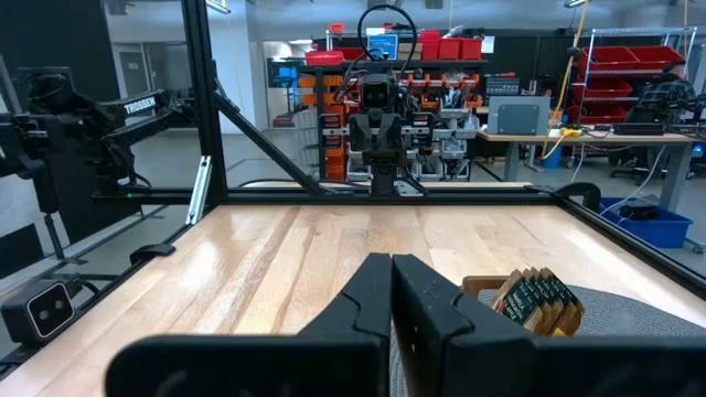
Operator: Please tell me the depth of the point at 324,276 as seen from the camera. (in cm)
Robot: 47.8 cm
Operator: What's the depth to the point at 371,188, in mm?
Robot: 761 mm
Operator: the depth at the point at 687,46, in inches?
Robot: 135.1 in
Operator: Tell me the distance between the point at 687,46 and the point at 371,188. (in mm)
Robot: 4369 mm
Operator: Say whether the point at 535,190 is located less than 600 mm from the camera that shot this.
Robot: no
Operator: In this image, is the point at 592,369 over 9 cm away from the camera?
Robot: no
